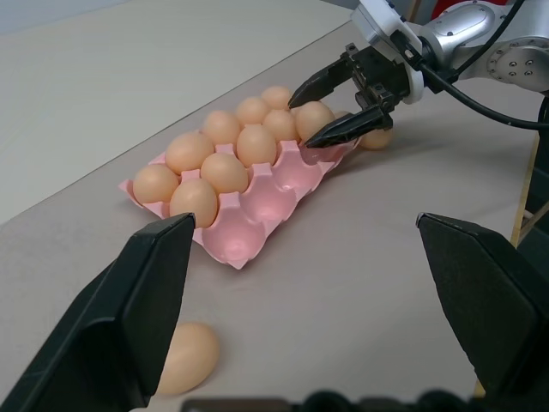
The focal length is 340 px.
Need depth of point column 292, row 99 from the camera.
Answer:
around 36.2cm
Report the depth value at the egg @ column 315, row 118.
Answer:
around 32.6cm
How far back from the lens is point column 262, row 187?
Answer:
around 29.3cm
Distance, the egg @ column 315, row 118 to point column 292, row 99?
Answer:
around 5.1cm
